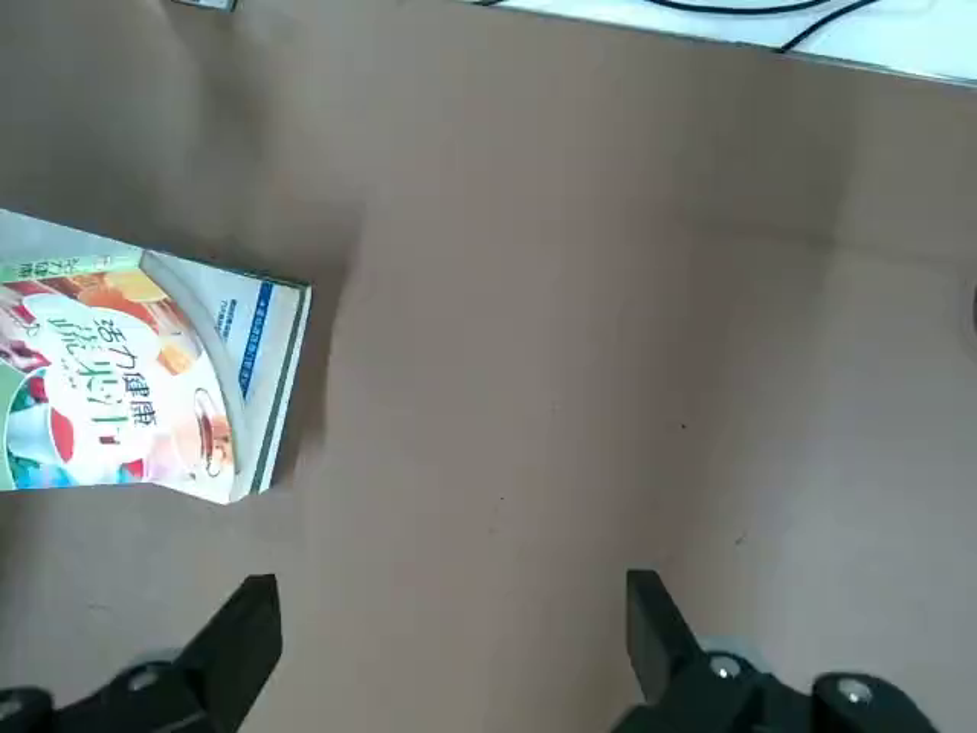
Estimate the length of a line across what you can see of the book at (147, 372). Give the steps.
Physical size ≈ 17.1 cm
Opposite edges: (141, 482), (155, 252)
Size in the image = √((155 − 141)² + (482 − 252)²) = 230 px
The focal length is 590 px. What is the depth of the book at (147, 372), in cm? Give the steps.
Distance from the camera = focal length × physical size ÷ size in the image = 590 × 17.1 ÷ 230 = 43.9 cm
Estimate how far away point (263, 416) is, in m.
0.451
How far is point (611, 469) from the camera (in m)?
0.469
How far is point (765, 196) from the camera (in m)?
0.461
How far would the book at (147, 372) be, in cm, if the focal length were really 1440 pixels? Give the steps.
Distance from the camera = focal length × physical size ÷ size in the image = 1440 × 17.1 ÷ 230 = 107.1 cm
